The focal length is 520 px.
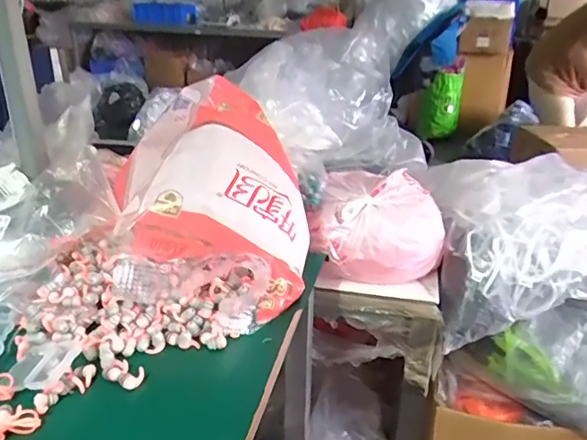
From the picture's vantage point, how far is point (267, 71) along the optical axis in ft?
3.456

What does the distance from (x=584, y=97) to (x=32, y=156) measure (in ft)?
6.044

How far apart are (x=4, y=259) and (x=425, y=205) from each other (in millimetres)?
605

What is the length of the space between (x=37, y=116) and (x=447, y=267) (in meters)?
0.697

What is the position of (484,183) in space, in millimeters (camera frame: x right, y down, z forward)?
(323, -61, 879)

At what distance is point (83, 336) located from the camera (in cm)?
56.4

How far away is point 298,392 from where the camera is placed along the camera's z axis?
89.5 cm

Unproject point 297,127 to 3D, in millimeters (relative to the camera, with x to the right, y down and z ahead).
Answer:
(8, -184, 1032)

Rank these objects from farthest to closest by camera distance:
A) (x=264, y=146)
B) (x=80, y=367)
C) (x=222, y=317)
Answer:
1. (x=264, y=146)
2. (x=222, y=317)
3. (x=80, y=367)

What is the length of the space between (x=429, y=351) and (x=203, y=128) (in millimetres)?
486

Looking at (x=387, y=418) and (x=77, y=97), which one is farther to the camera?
(x=387, y=418)

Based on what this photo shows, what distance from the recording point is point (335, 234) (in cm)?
79.6

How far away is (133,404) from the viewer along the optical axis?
53.3 cm

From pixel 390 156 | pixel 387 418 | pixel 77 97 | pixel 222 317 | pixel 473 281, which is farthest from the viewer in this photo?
pixel 387 418

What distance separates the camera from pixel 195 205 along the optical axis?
2.011 ft

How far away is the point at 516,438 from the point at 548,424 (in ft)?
0.205

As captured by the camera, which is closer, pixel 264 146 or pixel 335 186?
pixel 264 146

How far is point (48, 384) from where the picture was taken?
0.494 meters

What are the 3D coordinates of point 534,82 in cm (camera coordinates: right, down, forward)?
(100.6, -57.3, 217.2)

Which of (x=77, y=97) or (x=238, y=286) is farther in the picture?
(x=77, y=97)

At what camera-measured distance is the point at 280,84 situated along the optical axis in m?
1.064

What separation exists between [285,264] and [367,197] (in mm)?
254

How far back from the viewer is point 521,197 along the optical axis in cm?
89.1
